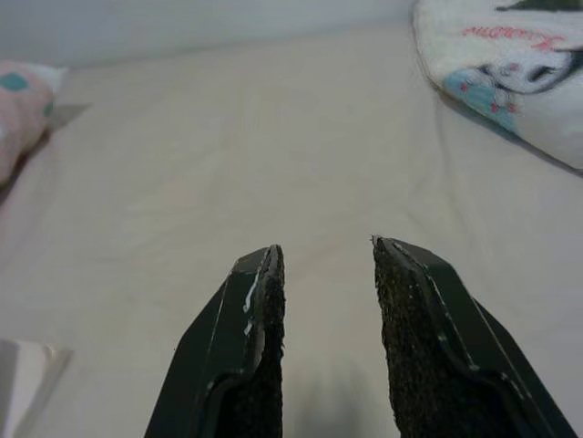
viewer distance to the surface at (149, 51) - 90.3 centimeters
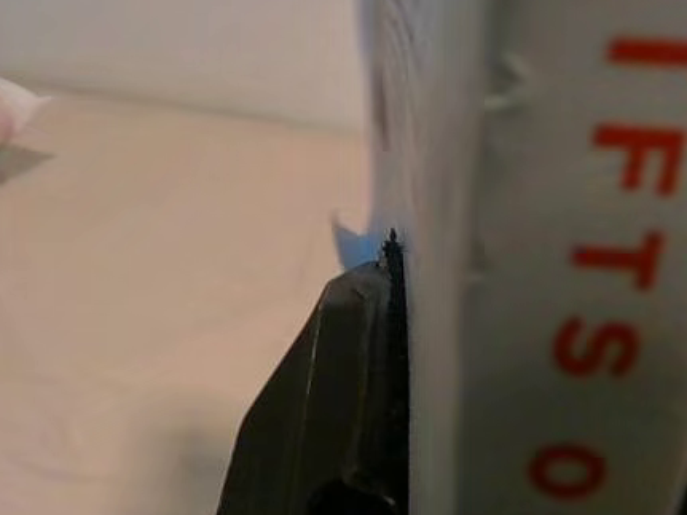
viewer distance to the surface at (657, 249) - 5.3 centimeters
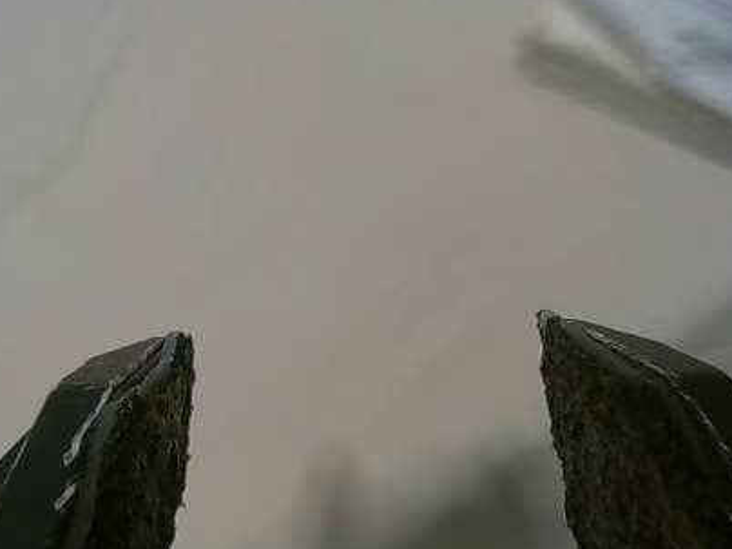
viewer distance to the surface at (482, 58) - 32.0 centimeters
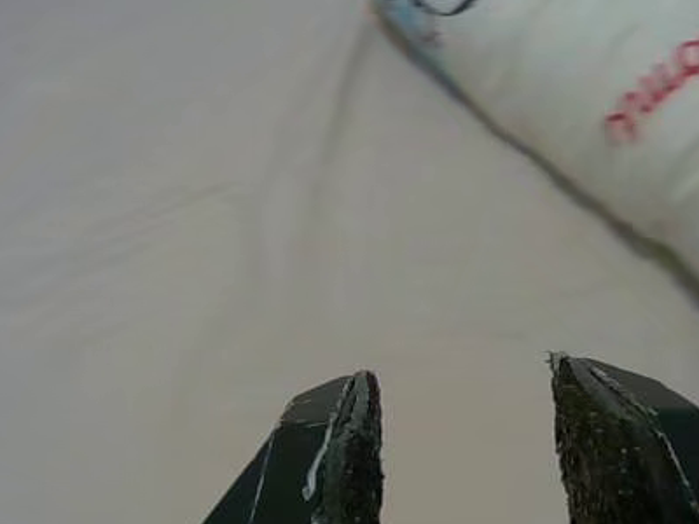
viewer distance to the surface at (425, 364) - 41.4 centimeters
